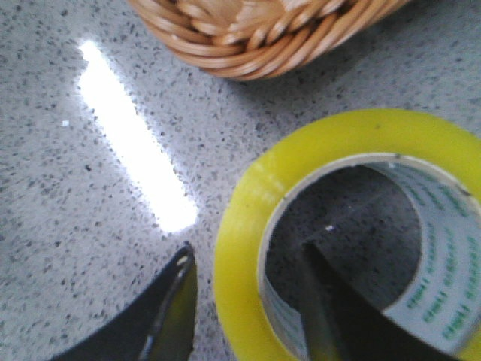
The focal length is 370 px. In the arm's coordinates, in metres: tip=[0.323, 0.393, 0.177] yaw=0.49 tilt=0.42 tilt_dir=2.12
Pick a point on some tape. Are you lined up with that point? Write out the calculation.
Tape: pixel (428, 156)
Where the gripper would land: (245, 269)
Error right in the picture ≈ 0.061 m
Error up in the picture ≈ 0.036 m
Picture right, in the arm's axes = (cos(yaw), sin(yaw)) = (cos(0.49), sin(0.49)) = (0.882, 0.471)
Picture up, in the arm's axes = (-sin(yaw), cos(yaw)) = (-0.471, 0.882)
Move = error right · picture right + error up · picture up = 0.061 · (0.882, 0.471) + 0.036 · (-0.471, 0.882) = (0.037, 0.060) m
Target = tip + move = (0.323, 0.393) + (0.037, 0.060) = (0.360, 0.453) m
Length of the move = √(0.037² + 0.060²) = 0.070 m
Lined up (within 0.02 m)? 0.070 ≥ 0.02, so no
